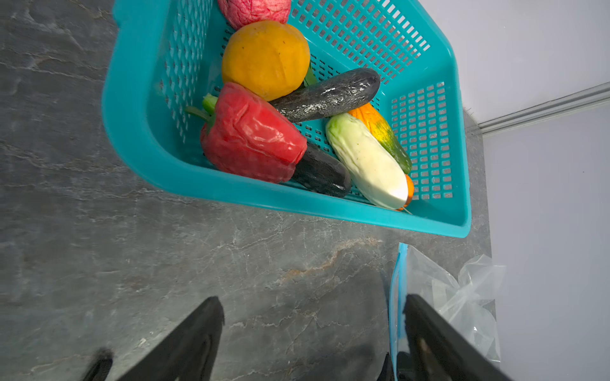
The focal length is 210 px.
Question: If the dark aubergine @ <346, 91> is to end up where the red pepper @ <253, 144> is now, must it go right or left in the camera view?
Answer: Left

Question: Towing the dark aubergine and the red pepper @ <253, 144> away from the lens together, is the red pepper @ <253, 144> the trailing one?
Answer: Yes

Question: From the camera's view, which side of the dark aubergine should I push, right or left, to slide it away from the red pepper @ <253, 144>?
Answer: Left

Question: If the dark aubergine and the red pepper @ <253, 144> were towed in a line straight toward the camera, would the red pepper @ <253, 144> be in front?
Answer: Yes

